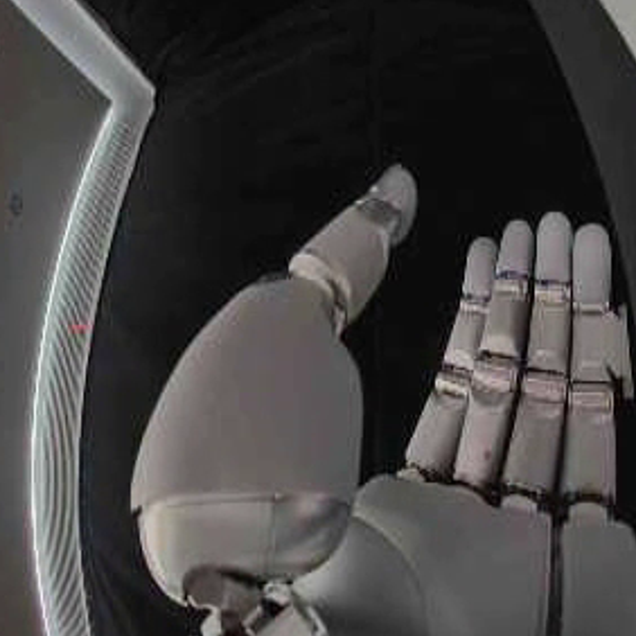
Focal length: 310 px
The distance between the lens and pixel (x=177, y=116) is 1367 mm.
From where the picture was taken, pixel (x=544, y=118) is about 541 mm away.
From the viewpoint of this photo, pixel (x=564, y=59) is 267 mm away.
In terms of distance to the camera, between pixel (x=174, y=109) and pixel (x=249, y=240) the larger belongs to pixel (x=174, y=109).
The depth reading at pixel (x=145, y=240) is 1264 mm.
